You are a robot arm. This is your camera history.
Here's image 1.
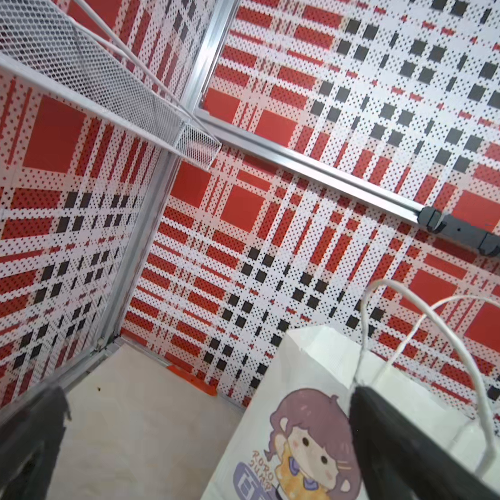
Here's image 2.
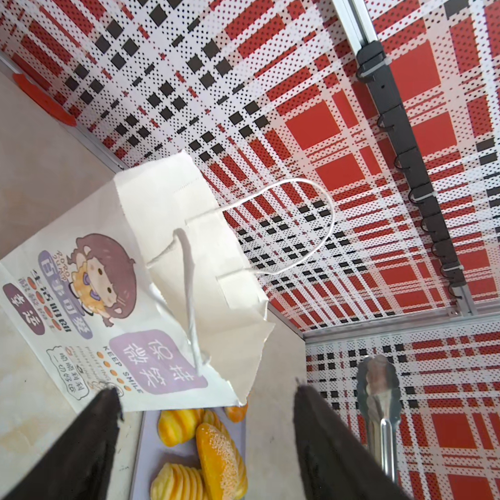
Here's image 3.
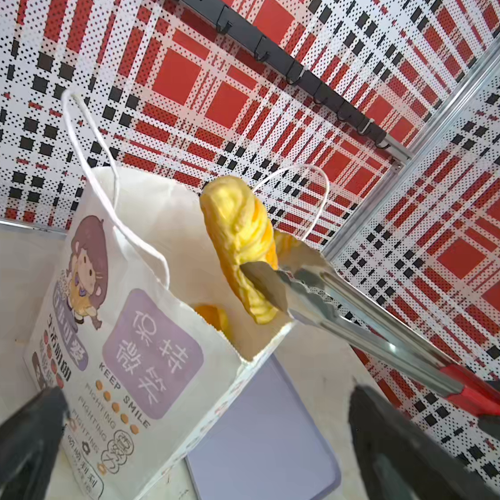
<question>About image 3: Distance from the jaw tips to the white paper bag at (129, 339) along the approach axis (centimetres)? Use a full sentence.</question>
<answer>Depth-wise, along the approach, the white paper bag at (129, 339) lies in front of the fingers by 12.1 centimetres.</answer>
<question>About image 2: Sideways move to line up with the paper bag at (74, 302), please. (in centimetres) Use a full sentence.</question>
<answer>I need to move sideways to line up with the paper bag at (74, 302), and the move is 12.3 centimetres to the left.</answer>
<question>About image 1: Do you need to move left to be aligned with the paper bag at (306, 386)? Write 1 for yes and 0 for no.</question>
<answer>0</answer>
